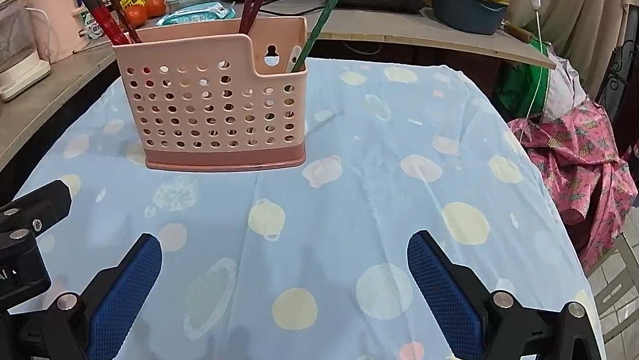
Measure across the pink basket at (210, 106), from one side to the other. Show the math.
Real size ≈ 15.9 cm
Edges: (209, 21), (218, 171)
Apparent size = √((218 − 209)² + (171 − 21)²) = 150 px
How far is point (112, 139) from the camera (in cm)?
36.8
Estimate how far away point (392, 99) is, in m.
0.43
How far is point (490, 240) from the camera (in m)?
0.23
